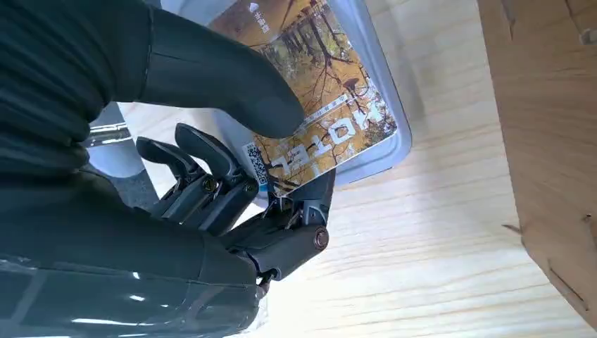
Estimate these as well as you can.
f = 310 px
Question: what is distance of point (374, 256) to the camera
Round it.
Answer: 7 in.

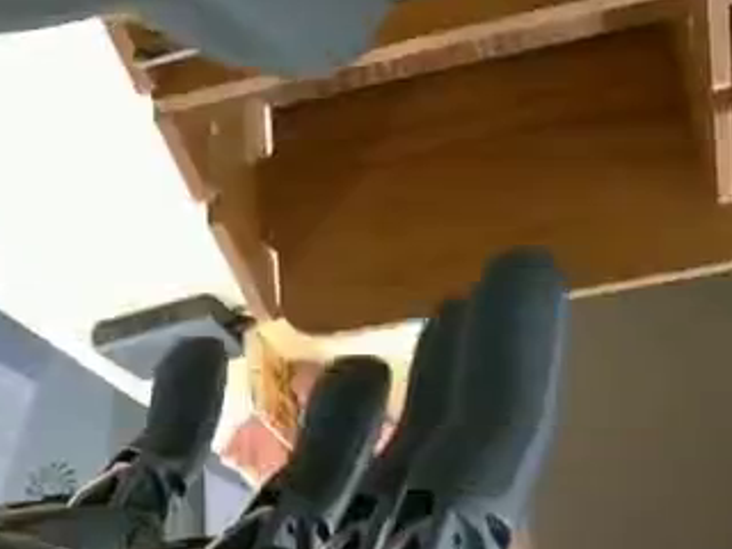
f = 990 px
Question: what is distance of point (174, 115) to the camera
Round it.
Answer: 8 in.

